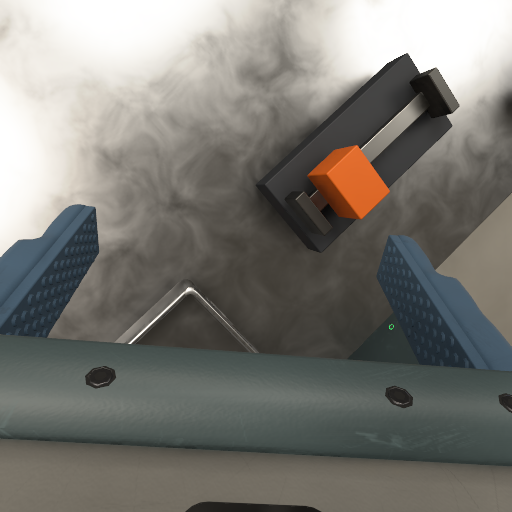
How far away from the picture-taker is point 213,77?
1.795ft

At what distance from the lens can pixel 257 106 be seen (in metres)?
0.568

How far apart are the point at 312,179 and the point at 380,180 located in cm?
8.0

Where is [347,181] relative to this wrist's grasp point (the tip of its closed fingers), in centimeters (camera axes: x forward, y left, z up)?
(31.0, -10.8, 7.9)

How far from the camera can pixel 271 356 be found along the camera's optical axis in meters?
0.077

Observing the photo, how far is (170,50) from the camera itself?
0.528 metres

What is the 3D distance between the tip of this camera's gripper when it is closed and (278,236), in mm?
442

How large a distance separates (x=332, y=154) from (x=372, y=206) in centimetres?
8.2

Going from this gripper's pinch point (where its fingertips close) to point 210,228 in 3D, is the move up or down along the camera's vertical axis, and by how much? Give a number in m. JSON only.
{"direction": "up", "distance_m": 0.033}

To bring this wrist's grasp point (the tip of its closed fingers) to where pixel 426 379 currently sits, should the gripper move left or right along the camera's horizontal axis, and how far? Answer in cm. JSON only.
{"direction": "right", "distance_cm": 3.6}

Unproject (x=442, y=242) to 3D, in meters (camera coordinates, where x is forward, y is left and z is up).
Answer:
(0.683, -0.304, 0.022)

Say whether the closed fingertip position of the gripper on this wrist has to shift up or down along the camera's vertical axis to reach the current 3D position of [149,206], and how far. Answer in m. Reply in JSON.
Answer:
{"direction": "up", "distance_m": 0.060}

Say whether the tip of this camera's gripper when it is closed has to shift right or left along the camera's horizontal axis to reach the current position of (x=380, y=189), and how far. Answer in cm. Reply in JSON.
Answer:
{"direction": "right", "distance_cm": 15.0}

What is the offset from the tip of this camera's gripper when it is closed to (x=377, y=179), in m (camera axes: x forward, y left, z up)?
(0.320, -0.145, 0.083)

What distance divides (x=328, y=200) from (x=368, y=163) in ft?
0.227

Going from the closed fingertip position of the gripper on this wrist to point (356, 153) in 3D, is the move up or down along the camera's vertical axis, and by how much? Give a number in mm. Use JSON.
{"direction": "up", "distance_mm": 110}

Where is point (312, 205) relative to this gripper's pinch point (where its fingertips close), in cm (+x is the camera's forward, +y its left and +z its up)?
(33.5, -7.2, 5.5)

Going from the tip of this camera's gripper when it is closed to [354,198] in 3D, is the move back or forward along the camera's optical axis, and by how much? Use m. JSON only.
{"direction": "forward", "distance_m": 0.315}

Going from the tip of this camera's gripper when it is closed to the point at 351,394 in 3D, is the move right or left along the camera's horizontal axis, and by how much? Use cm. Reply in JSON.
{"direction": "right", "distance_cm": 2.1}

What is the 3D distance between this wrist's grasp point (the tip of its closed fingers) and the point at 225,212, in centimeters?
41.9
